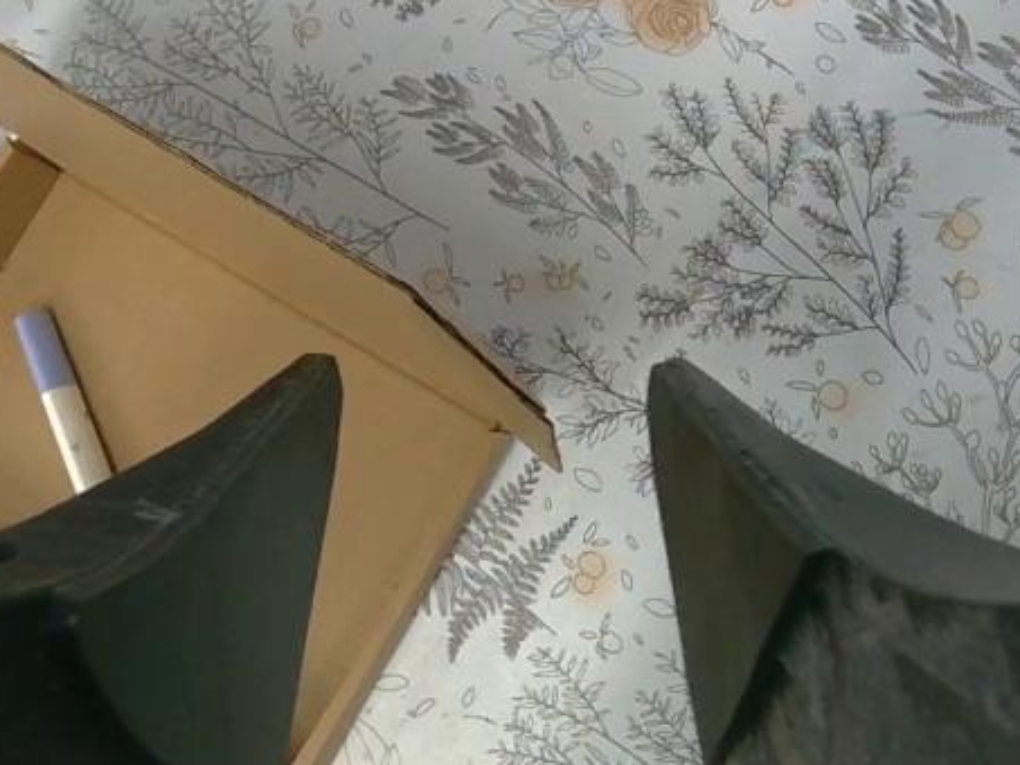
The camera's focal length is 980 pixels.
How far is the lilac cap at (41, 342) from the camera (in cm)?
35.1
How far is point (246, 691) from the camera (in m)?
0.10
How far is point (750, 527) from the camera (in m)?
0.09
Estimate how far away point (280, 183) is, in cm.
35.2
